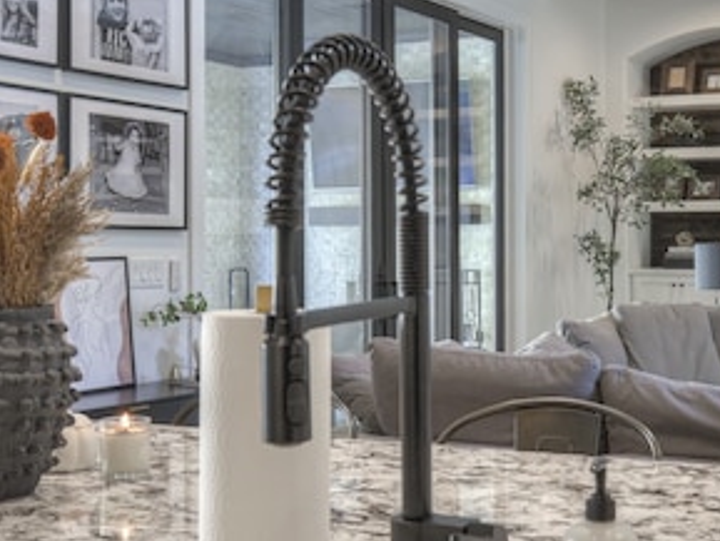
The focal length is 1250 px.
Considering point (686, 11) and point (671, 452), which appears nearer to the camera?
point (671, 452)

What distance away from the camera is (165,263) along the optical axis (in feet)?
15.7

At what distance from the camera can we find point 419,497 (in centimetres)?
101

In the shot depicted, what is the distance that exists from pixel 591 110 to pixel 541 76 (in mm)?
493

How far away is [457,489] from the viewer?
1.59 metres

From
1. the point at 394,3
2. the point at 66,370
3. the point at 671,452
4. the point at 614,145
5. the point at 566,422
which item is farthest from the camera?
the point at 614,145

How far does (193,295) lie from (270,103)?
1148mm

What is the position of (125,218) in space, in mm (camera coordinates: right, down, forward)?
(-826, -188, 4601)

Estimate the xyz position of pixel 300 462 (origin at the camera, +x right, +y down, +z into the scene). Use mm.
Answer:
(-50, 163, 1087)

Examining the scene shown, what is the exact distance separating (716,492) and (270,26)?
14.4 ft

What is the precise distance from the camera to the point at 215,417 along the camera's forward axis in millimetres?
1090

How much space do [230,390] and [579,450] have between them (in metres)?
1.25

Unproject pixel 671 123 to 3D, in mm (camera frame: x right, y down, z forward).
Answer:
(2059, -975, 8120)

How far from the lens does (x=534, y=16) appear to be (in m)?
7.68

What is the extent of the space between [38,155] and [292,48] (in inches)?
166

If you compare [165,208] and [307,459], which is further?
[165,208]

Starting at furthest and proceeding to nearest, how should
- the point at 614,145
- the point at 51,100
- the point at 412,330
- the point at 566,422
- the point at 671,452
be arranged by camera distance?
the point at 614,145 > the point at 51,100 > the point at 671,452 > the point at 566,422 > the point at 412,330

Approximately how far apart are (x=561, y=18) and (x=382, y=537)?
7076 mm

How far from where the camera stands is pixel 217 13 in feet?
17.5

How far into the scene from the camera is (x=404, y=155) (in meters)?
1.08

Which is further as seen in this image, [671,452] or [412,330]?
[671,452]

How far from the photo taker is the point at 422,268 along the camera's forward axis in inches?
42.3

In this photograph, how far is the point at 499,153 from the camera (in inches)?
294
